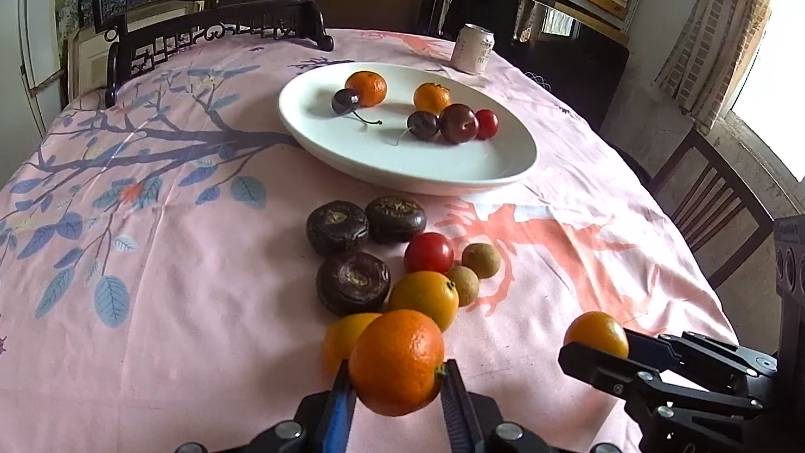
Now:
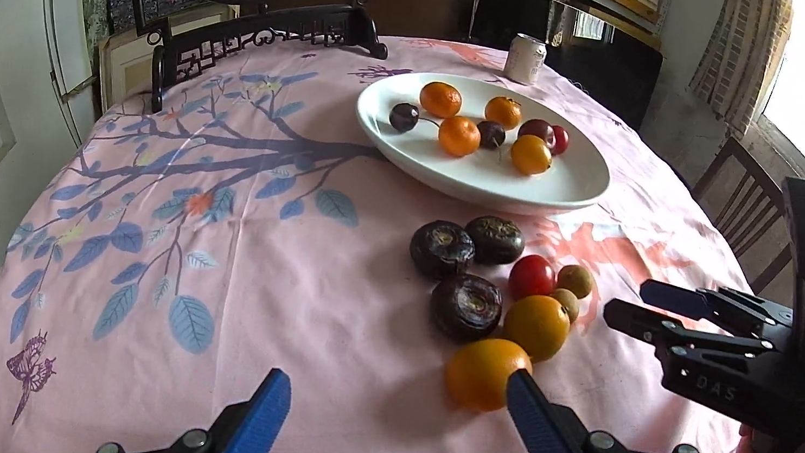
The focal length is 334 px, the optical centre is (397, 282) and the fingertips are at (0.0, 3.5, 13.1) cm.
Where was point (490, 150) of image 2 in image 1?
[410, 134]
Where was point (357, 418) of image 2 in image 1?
[239, 386]
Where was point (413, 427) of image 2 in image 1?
[291, 397]
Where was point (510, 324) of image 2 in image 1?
[393, 299]
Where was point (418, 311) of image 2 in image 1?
[307, 287]
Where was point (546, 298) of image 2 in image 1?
[434, 273]
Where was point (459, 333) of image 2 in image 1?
[340, 307]
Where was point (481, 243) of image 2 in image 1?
[377, 222]
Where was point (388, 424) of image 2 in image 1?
[268, 393]
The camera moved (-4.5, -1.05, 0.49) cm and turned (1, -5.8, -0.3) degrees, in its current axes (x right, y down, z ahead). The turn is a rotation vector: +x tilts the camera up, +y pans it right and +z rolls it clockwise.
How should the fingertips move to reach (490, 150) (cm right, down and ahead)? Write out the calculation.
In image 1: (410, 134)
Lens distortion: too large to triangulate
Estimated depth ≈ 29.9 cm
Right of the camera ≈ 9.1 cm
Down from the camera ≈ -13.0 cm
Offset = (right, down, depth) − fingertips = (9.1, -13.0, 29.9) − (0.0, 3.5, 13.1) = (9.1, -16.5, 16.8) cm
Between the fingers? no
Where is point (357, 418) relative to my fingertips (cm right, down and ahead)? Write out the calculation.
In image 1: (239, 386)
Lens distortion: too large to triangulate
Estimated depth ≈ 15.0 cm
Right of the camera ≈ -1.9 cm
Down from the camera ≈ 6.5 cm
Offset = (right, down, depth) − fingertips = (-1.9, 6.5, 15.0) − (0.0, 3.5, 13.1) = (-1.9, 3.0, 1.9) cm
Between the fingers? no
